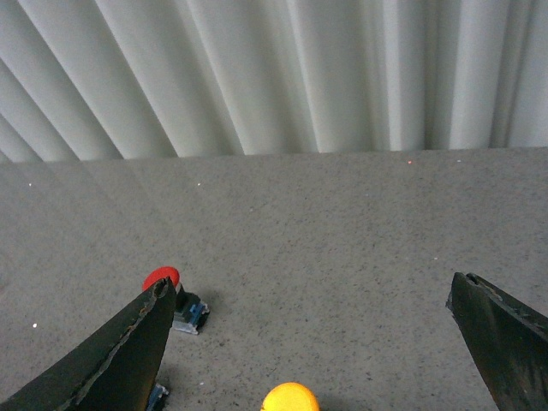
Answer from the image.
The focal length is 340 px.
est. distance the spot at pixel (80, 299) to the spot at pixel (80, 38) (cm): 44
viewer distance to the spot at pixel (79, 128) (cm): 73
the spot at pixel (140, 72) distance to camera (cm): 58
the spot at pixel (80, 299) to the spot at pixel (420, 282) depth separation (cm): 11
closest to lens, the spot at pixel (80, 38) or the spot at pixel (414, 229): spot at pixel (414, 229)
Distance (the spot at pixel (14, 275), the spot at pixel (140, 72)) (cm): 39
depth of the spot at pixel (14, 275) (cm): 53
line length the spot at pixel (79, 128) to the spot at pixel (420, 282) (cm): 73
